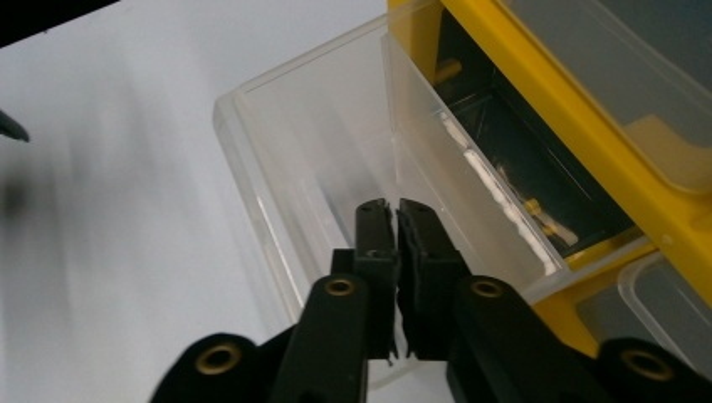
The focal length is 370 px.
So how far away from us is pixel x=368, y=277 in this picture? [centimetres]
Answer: About 7.6 cm.
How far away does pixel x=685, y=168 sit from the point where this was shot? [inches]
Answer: About 3.5 in.
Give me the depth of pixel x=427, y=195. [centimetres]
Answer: About 22.5 cm.
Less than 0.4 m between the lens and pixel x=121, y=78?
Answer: Yes.
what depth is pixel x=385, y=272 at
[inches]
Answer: About 3.0 in.
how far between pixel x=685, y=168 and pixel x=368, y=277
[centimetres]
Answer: About 8.2 cm.
